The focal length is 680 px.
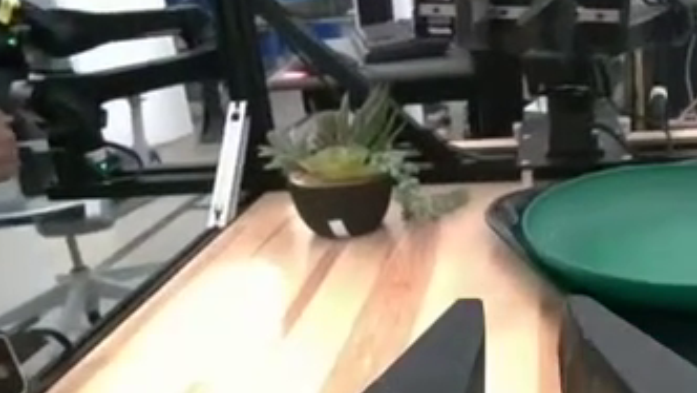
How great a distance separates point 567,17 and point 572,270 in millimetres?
234

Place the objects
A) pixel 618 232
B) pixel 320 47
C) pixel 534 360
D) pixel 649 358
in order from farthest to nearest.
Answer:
pixel 320 47 > pixel 618 232 > pixel 534 360 > pixel 649 358

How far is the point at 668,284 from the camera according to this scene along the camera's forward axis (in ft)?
1.32

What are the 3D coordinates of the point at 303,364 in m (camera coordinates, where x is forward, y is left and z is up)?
(0.454, 0.027, -0.110)

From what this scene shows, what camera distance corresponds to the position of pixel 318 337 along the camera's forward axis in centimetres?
48.5

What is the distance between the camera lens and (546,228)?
1.811ft

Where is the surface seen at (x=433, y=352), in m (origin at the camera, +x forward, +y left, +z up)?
(0.083, -0.011, -0.019)

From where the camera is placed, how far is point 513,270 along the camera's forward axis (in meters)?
0.54

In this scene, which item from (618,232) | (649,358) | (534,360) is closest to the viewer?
(649,358)

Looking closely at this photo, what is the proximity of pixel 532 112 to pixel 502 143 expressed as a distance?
5.3 cm

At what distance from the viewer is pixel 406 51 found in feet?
3.75

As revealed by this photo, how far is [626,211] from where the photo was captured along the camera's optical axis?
58.3 cm

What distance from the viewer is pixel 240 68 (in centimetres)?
74.6

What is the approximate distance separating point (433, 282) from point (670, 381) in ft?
1.53

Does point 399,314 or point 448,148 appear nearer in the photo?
point 399,314

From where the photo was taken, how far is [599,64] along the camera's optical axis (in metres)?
0.64

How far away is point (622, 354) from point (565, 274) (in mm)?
399

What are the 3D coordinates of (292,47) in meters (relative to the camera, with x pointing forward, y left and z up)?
(0.739, 0.055, 0.157)

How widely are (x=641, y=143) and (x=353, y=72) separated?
12.77 inches

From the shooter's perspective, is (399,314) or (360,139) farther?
(360,139)

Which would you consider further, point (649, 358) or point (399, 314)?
point (399, 314)

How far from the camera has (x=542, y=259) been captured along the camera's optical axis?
1.586ft
